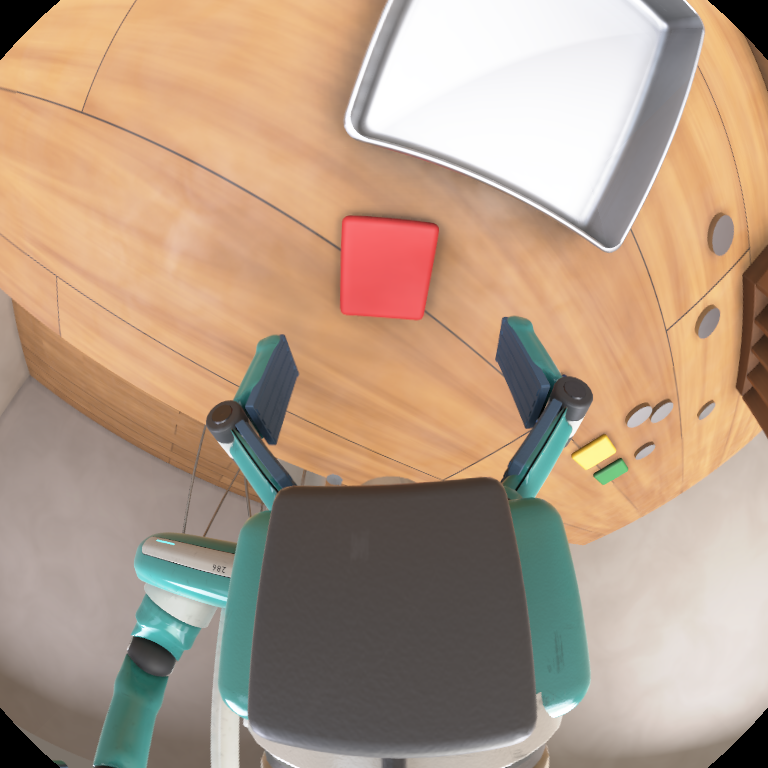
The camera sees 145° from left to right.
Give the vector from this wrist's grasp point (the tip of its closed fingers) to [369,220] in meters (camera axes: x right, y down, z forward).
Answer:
(-0.012, -0.063, -0.001)

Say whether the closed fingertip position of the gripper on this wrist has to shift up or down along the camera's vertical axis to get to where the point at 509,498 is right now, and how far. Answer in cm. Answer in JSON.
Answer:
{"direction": "down", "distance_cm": 4.6}

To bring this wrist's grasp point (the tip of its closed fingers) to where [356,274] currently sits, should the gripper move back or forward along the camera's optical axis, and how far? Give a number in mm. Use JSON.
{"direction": "forward", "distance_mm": 20}

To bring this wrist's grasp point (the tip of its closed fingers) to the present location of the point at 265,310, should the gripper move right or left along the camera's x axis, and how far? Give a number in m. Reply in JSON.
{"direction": "left", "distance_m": 0.080}

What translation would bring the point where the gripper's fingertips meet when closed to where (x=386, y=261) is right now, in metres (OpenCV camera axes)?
(-0.003, -0.046, 0.014)

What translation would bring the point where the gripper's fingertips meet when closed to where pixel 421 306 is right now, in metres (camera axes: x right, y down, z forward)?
(0.017, -0.027, 0.034)

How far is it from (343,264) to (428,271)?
46mm

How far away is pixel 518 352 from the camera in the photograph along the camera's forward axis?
10.8 centimetres

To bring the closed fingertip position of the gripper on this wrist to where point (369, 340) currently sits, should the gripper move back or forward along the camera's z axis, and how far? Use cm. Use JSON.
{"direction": "forward", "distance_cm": 6.0}

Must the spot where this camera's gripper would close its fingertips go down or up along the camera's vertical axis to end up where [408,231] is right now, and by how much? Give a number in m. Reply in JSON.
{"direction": "up", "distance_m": 0.058}

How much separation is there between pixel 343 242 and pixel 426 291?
0.053 m

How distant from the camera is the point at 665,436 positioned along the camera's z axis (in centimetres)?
29.6

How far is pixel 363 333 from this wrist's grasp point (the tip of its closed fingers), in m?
0.061

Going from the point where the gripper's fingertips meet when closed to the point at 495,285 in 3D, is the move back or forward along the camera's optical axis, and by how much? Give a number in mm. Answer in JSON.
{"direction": "forward", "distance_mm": 31}

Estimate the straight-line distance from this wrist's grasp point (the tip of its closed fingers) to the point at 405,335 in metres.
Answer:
0.060

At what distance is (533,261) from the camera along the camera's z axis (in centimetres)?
15.3

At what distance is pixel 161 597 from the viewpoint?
1.149 ft

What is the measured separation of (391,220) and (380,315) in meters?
0.056

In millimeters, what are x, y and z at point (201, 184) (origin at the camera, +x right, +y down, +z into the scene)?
(-99, -108, 118)

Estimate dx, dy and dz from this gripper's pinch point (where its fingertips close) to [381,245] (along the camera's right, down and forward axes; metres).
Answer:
(-0.006, -0.053, 0.008)
